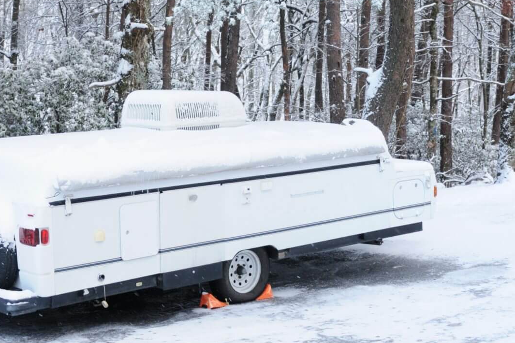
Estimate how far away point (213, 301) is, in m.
7.92
